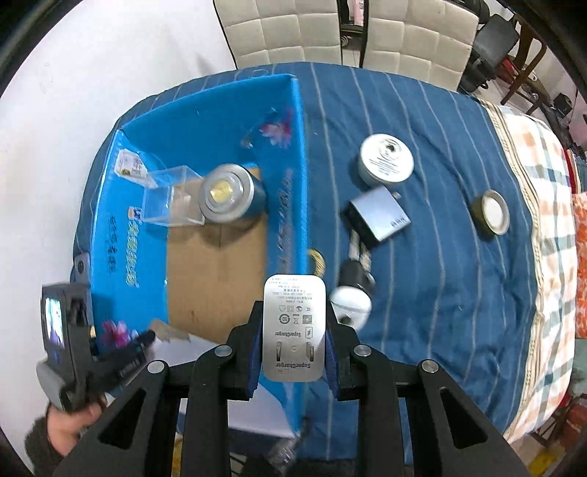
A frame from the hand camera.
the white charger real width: 28 mm
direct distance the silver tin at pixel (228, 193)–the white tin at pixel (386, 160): 194 mm
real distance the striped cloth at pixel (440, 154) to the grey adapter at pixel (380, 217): 163 mm
